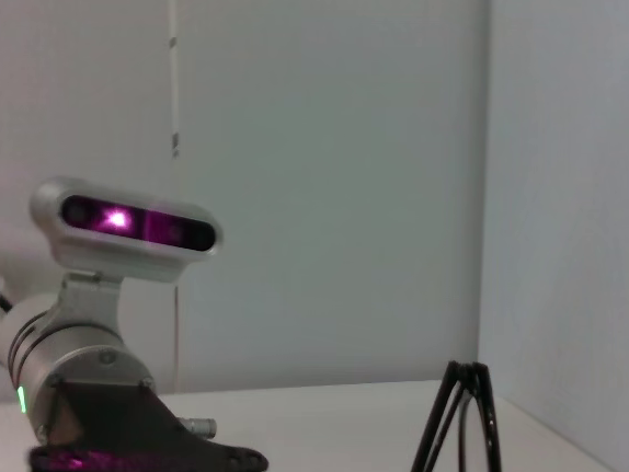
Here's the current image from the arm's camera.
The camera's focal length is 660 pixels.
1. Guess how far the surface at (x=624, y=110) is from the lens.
0.595 m.
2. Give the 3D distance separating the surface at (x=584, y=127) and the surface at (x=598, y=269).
0.137 m.
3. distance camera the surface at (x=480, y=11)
0.779 m.
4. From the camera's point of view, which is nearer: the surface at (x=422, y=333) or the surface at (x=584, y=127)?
The surface at (x=584, y=127).
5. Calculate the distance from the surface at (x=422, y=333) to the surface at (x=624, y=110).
0.362 m.
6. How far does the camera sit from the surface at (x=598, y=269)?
0.628 m.
